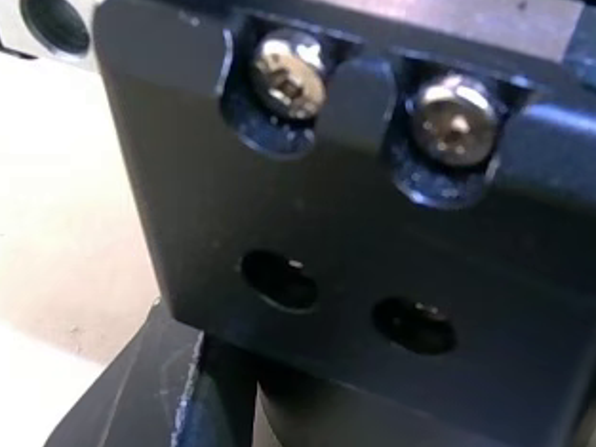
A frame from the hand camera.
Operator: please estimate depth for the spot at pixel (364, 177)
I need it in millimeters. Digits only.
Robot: 53
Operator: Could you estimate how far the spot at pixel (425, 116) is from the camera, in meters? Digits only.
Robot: 0.052
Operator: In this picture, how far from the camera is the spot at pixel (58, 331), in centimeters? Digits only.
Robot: 10.9
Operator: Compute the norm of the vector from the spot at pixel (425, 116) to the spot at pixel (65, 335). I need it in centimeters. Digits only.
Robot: 7.4
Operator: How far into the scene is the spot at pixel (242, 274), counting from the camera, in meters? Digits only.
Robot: 0.063
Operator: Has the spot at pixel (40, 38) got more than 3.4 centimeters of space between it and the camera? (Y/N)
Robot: Y.
